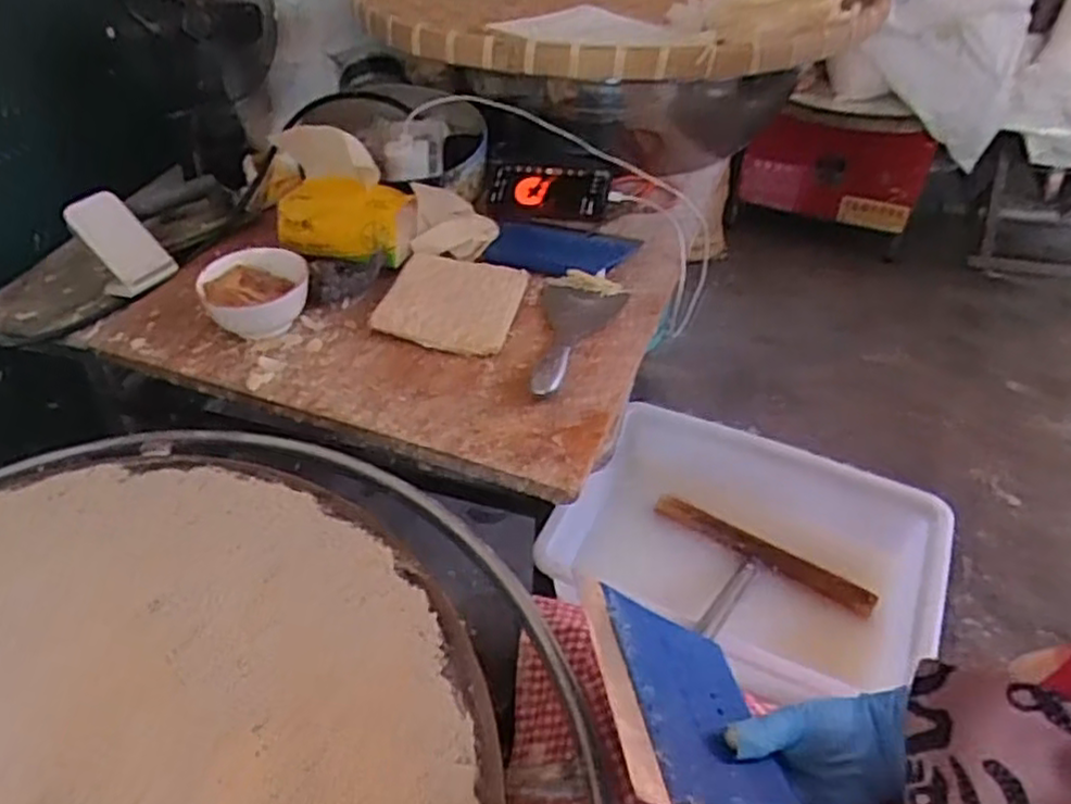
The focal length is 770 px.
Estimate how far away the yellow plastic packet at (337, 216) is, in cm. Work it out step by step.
Edges: (276, 210), (413, 229)
Real size ≈ 16.8 cm
Size in pixels = √((413 − 276)² + (229 − 210)²) = 138 px
Depth = focal length × real size / size in pixels = 770 × 16.8 / 138 = 93.7 cm
